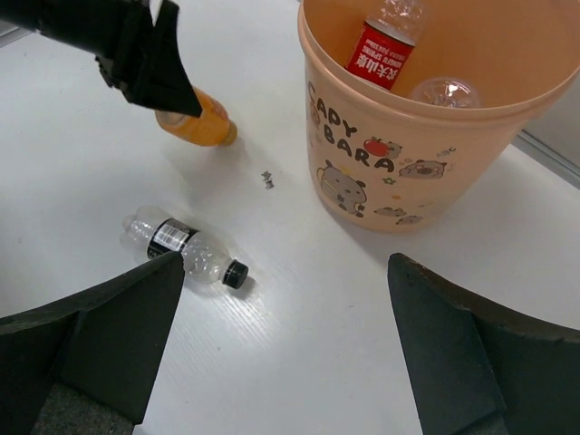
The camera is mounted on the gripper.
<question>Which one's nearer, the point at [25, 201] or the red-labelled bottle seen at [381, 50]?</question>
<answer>The red-labelled bottle seen at [381, 50].</answer>
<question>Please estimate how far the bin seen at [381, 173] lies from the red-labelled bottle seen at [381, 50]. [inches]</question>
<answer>5.7 inches.</answer>
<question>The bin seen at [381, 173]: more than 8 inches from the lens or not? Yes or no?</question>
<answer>Yes.</answer>
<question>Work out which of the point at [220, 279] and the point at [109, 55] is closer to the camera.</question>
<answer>The point at [109, 55].</answer>
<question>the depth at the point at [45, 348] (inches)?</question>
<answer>2.7 inches.</answer>
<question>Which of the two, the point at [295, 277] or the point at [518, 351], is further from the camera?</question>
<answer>The point at [295, 277].</answer>
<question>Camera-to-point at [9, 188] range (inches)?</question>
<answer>19.6 inches.</answer>
